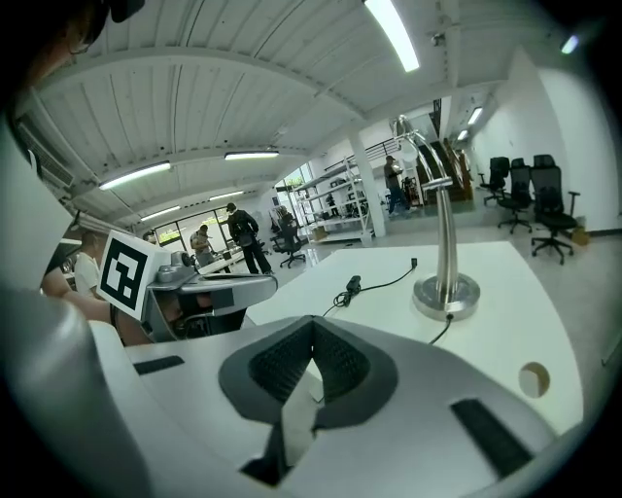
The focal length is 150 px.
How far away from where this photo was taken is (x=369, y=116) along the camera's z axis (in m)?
2.444

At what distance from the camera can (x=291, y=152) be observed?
11.188 feet

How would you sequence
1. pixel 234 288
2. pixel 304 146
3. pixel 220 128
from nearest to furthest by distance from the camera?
pixel 234 288, pixel 220 128, pixel 304 146

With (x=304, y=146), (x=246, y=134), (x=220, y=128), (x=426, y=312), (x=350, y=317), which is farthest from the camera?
(x=304, y=146)

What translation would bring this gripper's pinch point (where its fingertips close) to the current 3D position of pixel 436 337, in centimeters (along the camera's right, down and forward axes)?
(21.5, 10.2, 7.2)

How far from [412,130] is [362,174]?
326.7cm

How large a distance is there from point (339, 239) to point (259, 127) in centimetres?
302.9

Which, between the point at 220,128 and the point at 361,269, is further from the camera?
the point at 220,128

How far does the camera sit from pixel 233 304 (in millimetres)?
134

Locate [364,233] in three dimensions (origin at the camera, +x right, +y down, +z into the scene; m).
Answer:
(1.070, -0.228, 2.910)

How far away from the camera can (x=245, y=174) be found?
402.2 cm

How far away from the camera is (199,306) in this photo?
117 mm

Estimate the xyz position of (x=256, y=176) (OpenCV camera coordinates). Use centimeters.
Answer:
(-189.7, -229.1, 447.1)

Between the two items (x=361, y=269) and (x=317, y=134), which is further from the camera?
(x=317, y=134)

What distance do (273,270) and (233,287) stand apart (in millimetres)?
3335

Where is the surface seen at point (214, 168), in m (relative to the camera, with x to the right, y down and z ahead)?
(-2.406, -1.863, 2.952)

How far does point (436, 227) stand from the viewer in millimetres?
2604

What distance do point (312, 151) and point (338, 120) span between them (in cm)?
124.0

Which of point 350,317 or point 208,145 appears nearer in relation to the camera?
point 350,317

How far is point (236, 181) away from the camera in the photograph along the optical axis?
4.105 meters

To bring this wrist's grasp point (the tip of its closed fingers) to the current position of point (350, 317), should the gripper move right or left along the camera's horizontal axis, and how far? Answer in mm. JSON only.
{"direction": "right", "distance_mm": 95}

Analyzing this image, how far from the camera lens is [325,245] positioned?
407.2 cm

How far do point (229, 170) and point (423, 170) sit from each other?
590.6 cm

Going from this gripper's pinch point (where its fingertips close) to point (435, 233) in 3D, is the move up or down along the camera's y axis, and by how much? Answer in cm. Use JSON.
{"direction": "up", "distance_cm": 26.8}

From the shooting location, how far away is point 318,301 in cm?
43.6

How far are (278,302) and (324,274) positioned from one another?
215 mm

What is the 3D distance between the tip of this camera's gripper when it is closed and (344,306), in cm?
29.1
